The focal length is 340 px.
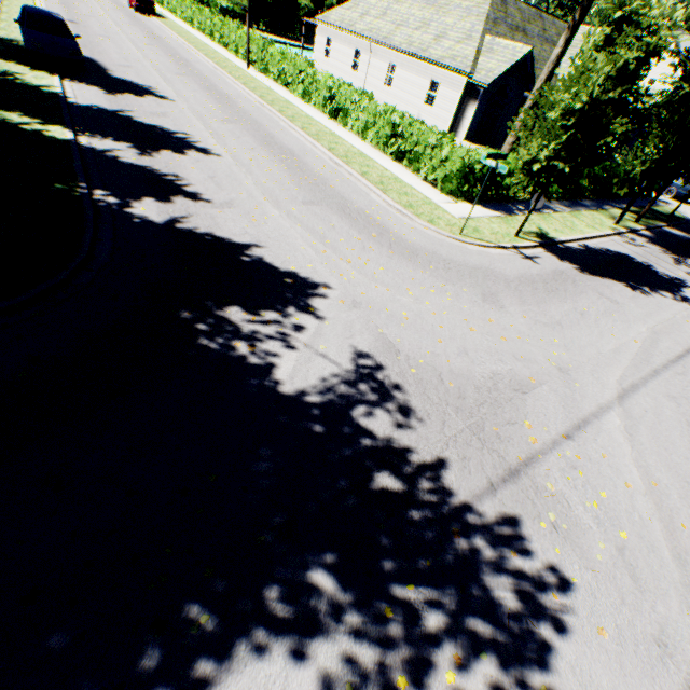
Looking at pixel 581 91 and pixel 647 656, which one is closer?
pixel 647 656

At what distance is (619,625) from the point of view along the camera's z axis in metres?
4.11

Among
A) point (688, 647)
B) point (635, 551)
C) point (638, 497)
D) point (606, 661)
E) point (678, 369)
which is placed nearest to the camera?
point (606, 661)

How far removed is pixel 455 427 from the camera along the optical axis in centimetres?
572

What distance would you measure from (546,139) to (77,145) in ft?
44.6

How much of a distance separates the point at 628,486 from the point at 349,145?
16.5 metres

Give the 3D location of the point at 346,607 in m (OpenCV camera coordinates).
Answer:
(0.02, 2.78, 3.65)

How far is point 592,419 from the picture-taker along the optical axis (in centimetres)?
655

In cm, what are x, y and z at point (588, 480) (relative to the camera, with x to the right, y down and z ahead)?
(390, 217, 553)

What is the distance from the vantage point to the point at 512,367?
7176mm

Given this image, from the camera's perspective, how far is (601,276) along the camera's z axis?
1178 cm

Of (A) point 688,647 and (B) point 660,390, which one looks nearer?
(A) point 688,647

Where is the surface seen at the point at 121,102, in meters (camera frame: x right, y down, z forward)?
(-8.93, -9.66, 13.77)

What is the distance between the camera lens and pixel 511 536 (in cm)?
460

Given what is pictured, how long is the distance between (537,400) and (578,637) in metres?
3.67

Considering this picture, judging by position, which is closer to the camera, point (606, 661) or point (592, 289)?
point (606, 661)

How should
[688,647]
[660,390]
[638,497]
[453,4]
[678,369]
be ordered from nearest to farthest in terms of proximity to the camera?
[688,647] → [638,497] → [660,390] → [678,369] → [453,4]

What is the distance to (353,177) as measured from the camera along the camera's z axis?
1352cm

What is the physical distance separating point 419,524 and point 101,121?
618 inches

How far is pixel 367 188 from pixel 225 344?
9.66m

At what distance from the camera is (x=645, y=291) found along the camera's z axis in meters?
11.7

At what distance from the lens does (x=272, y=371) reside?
18.7 ft

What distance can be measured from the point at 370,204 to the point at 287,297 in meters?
6.43
